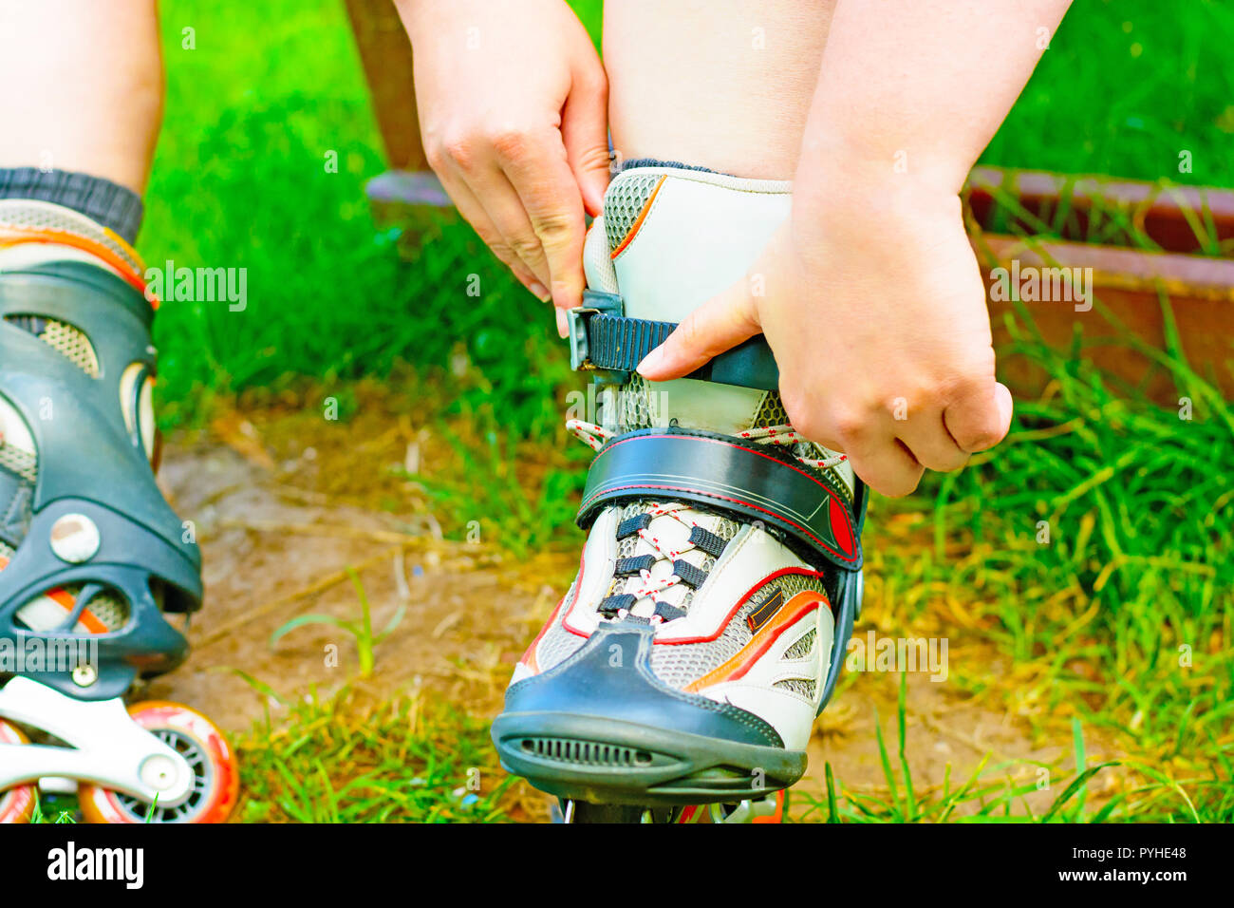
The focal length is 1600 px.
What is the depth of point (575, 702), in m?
0.609
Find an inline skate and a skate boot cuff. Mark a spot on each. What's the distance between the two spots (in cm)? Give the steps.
Inline skate: pixel (685, 538), depth ≈ 67.1 cm
Skate boot cuff: pixel (727, 487), depth ≈ 66.3 cm
Difference across the image ≈ 2.7 cm
Depth difference = 67.1 - 66.3 = 0.8 cm
Distance = √(difference across the image² + depth difference²) = √(2.7² + 0.8²) = 2.8 cm
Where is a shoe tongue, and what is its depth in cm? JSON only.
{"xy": [682, 274], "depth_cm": 67.2}
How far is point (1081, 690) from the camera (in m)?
0.829
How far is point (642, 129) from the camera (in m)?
0.696
